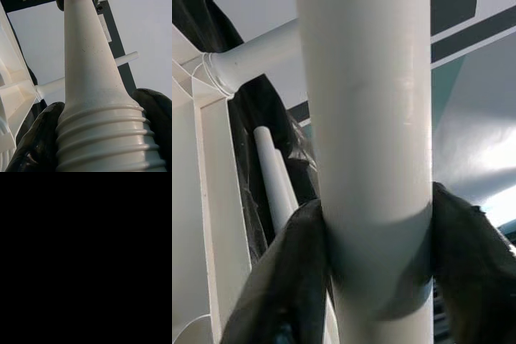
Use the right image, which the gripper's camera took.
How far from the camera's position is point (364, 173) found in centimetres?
7.0

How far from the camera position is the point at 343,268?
0.08 m

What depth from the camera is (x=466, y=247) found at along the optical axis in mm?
65

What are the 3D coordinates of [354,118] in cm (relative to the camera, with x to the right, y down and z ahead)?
(0.3, -1.3, 6.8)

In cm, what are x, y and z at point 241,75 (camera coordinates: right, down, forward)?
(-10.8, -10.3, 30.3)

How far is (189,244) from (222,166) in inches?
3.27

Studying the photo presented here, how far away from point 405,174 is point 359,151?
1.3 cm

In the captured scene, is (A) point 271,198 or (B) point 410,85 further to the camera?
(A) point 271,198

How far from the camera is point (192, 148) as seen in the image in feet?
0.79

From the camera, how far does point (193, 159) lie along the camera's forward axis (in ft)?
0.77

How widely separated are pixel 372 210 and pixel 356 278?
2.2cm

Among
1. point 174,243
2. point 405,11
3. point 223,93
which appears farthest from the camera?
point 223,93

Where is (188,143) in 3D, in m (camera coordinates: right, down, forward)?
(-0.131, -0.024, 0.242)

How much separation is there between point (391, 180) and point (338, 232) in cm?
2.1

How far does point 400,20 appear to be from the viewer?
65 millimetres

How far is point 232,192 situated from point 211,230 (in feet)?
0.12

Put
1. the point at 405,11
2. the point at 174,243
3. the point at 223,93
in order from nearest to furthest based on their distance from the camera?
the point at 405,11 → the point at 174,243 → the point at 223,93

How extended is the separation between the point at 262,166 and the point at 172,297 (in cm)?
29.0

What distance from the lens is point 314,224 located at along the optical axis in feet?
0.25

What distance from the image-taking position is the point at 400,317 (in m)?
0.08

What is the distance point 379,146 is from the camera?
6.9 centimetres

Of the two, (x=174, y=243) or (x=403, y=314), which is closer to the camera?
(x=403, y=314)
